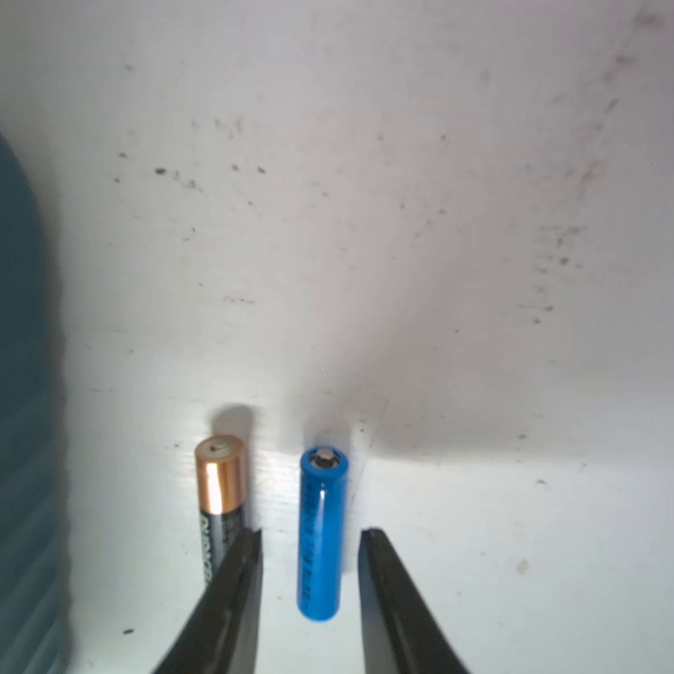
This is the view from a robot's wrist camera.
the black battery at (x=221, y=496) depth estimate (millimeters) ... 104
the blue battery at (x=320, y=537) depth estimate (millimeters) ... 106
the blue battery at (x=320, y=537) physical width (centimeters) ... 1.3
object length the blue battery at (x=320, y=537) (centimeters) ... 5.1
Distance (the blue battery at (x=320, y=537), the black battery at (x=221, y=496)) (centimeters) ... 3.0
